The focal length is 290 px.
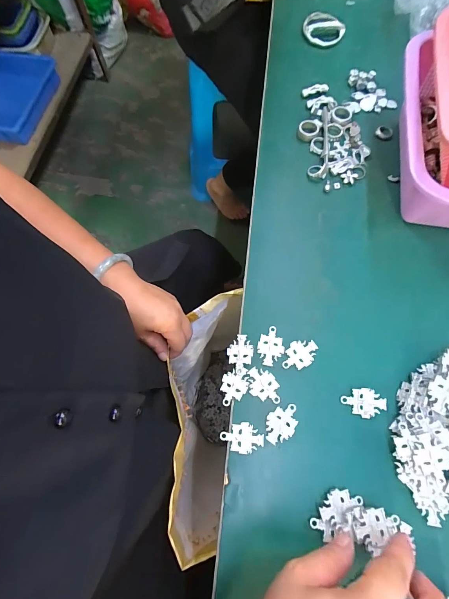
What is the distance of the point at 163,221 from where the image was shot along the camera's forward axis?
1252 mm

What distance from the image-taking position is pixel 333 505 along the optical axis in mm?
239

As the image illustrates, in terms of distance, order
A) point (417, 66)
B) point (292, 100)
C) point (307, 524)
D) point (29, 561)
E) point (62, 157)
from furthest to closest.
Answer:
point (62, 157) → point (292, 100) → point (417, 66) → point (307, 524) → point (29, 561)

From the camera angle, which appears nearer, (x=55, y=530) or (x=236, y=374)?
(x=55, y=530)

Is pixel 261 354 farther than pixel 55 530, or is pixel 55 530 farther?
pixel 261 354

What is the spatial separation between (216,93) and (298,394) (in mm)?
866

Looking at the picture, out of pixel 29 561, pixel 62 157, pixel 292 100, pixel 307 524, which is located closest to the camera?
pixel 29 561

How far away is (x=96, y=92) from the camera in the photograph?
142.1 centimetres

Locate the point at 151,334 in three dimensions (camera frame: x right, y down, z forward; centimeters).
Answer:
(-9.2, 4.4, 36.7)

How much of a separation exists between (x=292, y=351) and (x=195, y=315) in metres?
0.158

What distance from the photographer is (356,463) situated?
0.254 meters

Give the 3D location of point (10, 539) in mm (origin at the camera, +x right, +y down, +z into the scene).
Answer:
(-101, 114, 138)

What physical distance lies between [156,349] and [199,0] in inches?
28.26

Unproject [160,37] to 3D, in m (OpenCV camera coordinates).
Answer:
(-0.341, -1.403, 1.555)

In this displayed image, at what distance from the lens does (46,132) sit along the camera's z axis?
3.810ft

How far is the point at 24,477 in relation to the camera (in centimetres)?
14.5

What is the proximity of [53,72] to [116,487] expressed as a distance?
1473mm

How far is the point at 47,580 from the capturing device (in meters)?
0.151

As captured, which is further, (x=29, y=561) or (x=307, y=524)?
(x=307, y=524)

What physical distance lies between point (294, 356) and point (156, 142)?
1.309 metres

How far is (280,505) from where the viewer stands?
0.248 meters

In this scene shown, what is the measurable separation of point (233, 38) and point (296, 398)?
2.609 ft

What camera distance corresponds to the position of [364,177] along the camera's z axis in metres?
0.352
